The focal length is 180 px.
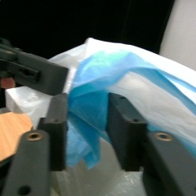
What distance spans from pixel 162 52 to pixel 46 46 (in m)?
1.216

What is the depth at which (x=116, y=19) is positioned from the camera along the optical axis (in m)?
1.508

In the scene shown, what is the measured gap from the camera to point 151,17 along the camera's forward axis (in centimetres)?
153.4

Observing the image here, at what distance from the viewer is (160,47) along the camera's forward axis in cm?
192.2

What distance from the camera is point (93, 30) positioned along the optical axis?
1456 millimetres

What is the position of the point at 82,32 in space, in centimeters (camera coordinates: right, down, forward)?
(-12.9, -51.5, 140.1)

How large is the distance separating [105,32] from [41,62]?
1507 mm

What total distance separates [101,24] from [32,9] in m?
0.599

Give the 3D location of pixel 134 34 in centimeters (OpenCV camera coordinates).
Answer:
(30.5, -54.5, 158.2)

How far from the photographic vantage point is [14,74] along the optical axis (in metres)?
0.130

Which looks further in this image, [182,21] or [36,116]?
[182,21]

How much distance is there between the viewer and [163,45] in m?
1.895

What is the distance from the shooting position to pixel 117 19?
1.505 metres

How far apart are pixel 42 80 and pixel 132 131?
0.083 meters

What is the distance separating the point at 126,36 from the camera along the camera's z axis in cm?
157.8

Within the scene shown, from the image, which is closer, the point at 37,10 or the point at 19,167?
the point at 19,167

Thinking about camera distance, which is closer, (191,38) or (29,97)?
(29,97)
